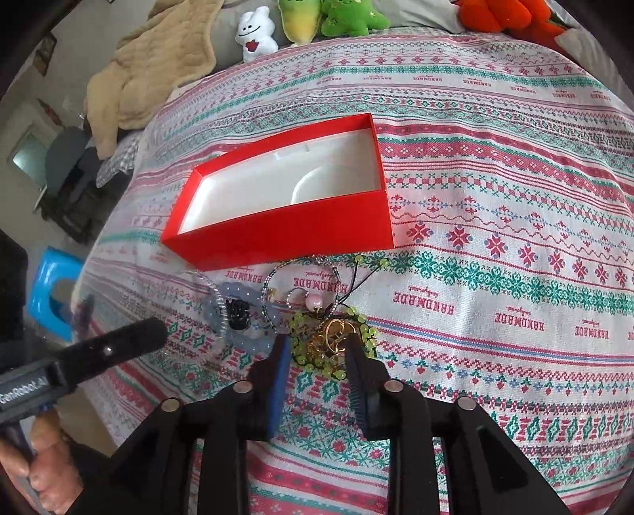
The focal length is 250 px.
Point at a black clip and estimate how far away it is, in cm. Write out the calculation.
Position in the image: (237, 312)
Edge pixels: (237, 299), (237, 330)
Span in the image = 330 − 299 = 31 px
Actual span ≈ 2.5 cm
Depth = focal length × actual span ÷ span in the image = 250 × 2.5 ÷ 31 = 20.2 cm
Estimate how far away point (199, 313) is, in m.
0.203
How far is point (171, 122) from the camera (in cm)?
44.4
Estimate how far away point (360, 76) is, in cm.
25.3
